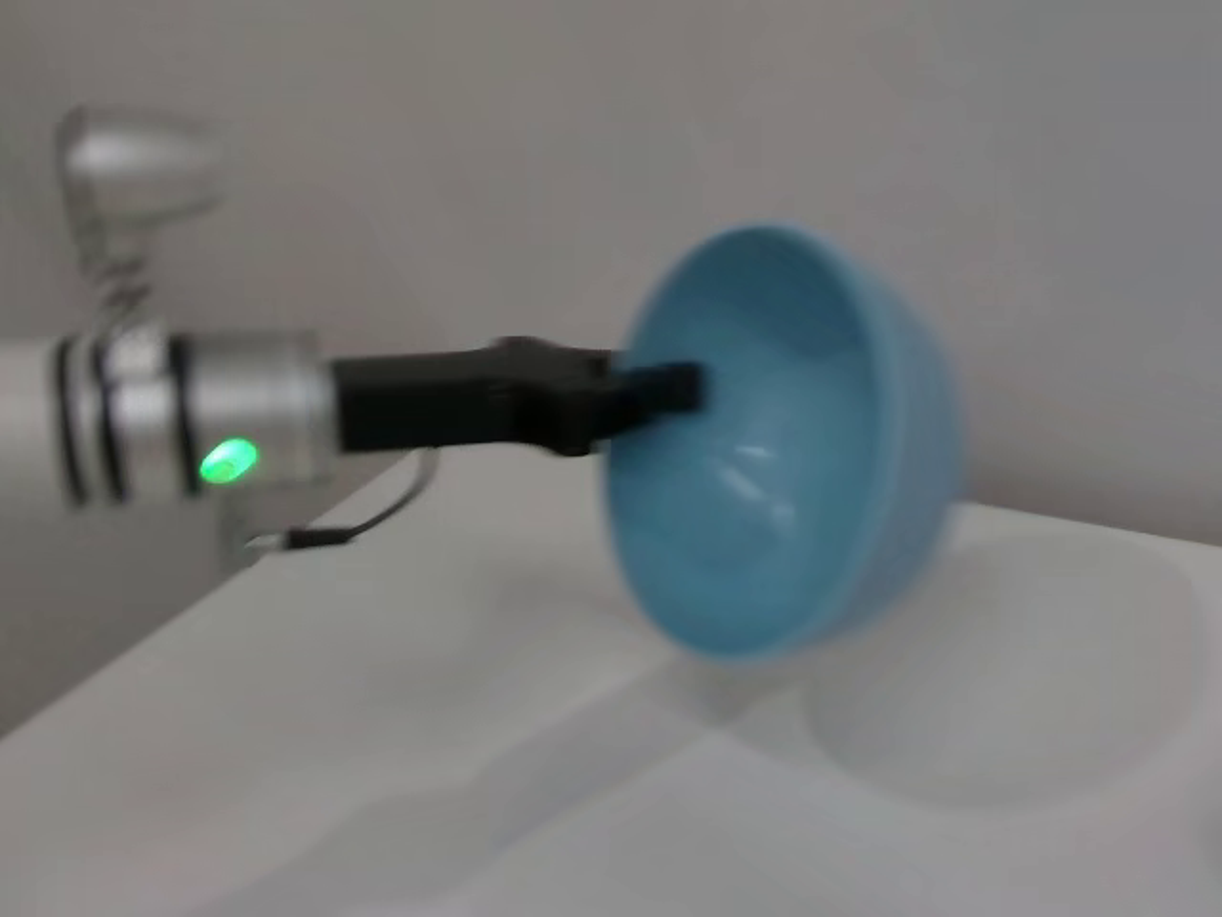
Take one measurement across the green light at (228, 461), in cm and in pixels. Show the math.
Actual span: about 1.9 cm
Endpoints: (209, 481), (249, 441)
Span in the image = sqrt((249 - 209)^2 + (481 - 441)^2) = 57 px
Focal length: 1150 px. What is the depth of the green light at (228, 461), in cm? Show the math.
Depth = focal length * actual span / span in the image = 1150 * 1.9 / 57 = 38.3 cm
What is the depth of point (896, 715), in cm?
44.6
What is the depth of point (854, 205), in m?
0.51
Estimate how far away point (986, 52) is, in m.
0.43
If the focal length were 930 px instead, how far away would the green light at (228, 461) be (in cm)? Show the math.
Depth = focal length * actual span / span in the image = 930 * 1.9 / 57 = 31.0 cm
